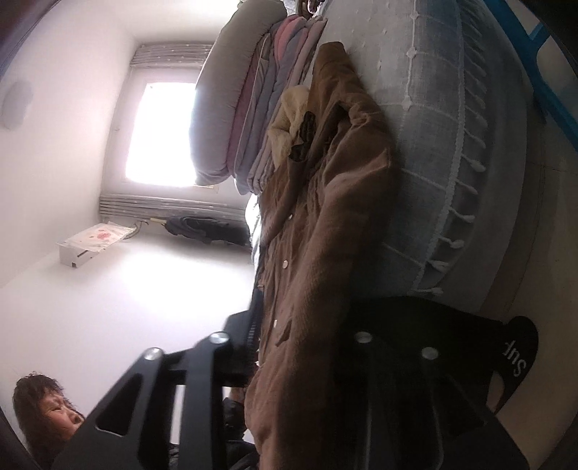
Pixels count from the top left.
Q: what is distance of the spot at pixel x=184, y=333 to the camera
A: 134.6cm
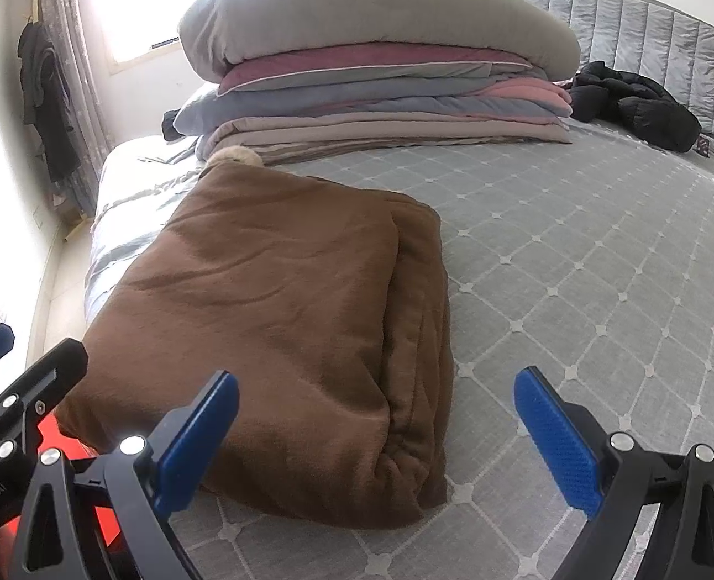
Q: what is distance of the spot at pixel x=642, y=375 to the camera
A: 23.6cm
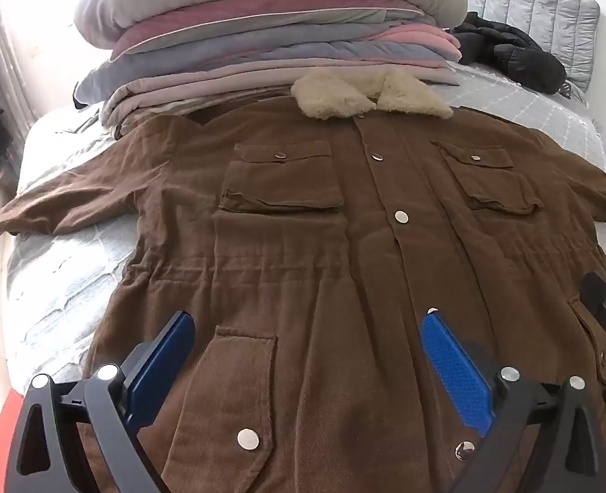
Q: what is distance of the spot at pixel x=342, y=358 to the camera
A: 20.0cm
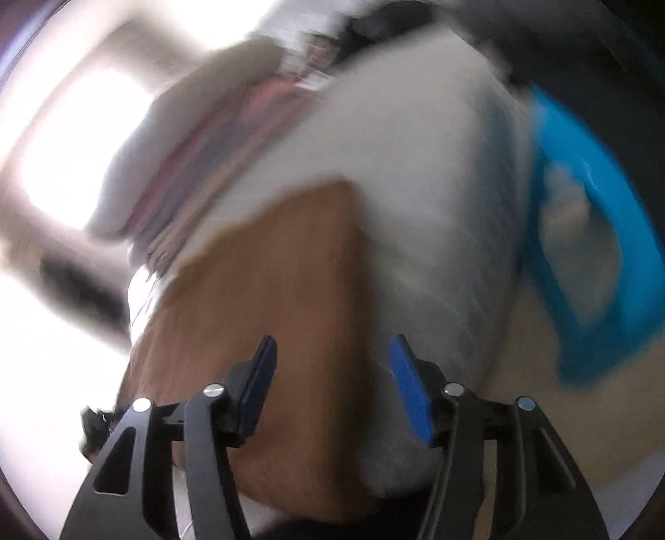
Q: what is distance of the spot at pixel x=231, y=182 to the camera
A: 68.3cm
